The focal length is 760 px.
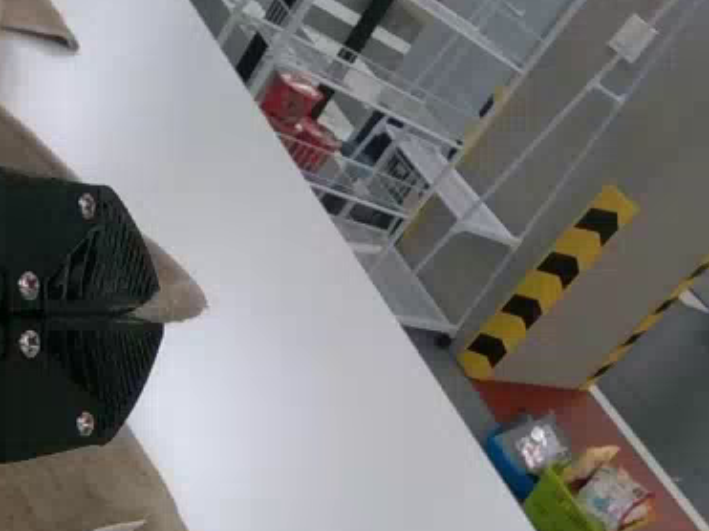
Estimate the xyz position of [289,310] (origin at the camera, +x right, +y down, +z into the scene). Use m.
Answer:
(-0.049, 0.036, 0.588)

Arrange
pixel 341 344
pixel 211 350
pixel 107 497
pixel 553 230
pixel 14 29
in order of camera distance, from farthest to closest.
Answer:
1. pixel 553 230
2. pixel 14 29
3. pixel 341 344
4. pixel 211 350
5. pixel 107 497

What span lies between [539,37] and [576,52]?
0.429 ft

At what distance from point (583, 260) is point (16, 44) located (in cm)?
198.0

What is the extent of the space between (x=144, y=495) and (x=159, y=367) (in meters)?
0.10

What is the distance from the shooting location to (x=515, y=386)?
2731 millimetres

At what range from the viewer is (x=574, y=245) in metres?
2.37

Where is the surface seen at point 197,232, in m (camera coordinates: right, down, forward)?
(-0.122, -0.025, 0.604)

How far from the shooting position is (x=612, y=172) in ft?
7.58

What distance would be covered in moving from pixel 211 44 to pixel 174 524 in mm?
757

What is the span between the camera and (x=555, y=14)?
2.49 meters

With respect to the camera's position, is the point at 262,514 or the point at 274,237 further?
the point at 274,237

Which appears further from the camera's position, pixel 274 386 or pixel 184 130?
pixel 184 130

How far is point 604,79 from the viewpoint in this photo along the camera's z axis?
237.7cm

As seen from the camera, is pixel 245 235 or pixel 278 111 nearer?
pixel 245 235

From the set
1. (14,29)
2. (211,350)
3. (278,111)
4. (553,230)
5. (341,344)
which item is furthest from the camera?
(553,230)

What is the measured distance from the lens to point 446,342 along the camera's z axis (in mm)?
2668

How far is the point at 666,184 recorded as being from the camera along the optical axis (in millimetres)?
2296

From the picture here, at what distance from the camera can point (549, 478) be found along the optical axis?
197.6 centimetres

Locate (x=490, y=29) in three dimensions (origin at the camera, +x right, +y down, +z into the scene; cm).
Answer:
(45.8, -79.3, 255.2)

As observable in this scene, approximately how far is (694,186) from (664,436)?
54.69 inches

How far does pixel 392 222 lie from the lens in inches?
111.16

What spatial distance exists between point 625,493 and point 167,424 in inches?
70.23
